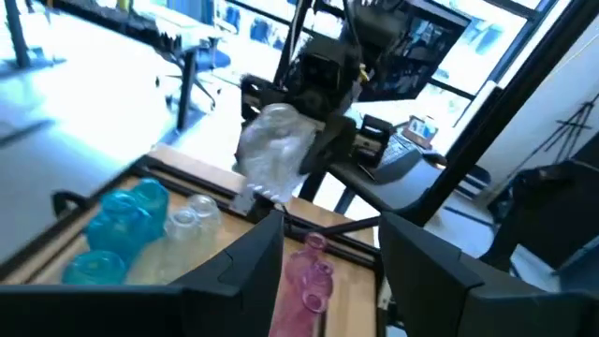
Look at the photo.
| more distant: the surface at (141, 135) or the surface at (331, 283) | The surface at (141, 135). |
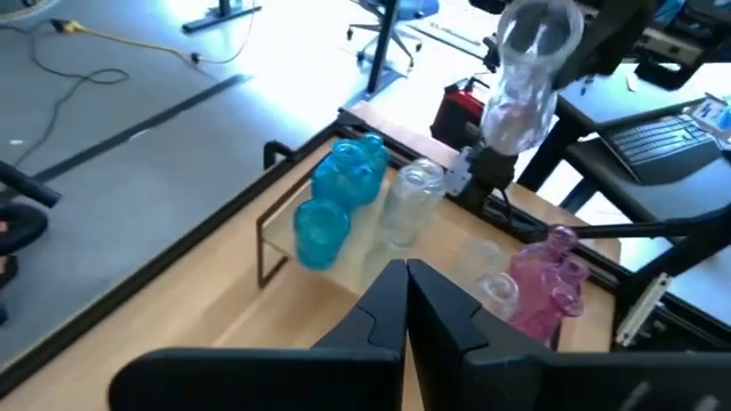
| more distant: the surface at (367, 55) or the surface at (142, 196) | The surface at (367, 55). |
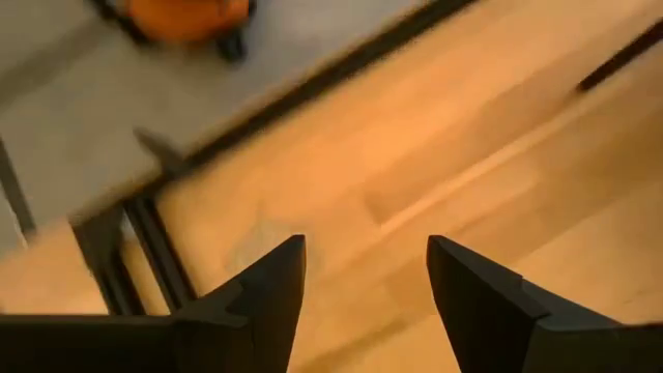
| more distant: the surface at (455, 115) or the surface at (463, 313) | The surface at (455, 115). |
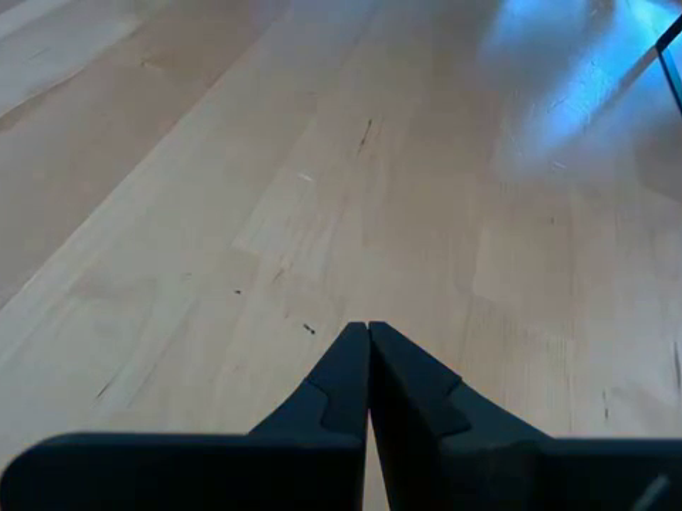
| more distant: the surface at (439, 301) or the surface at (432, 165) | The surface at (432, 165). |
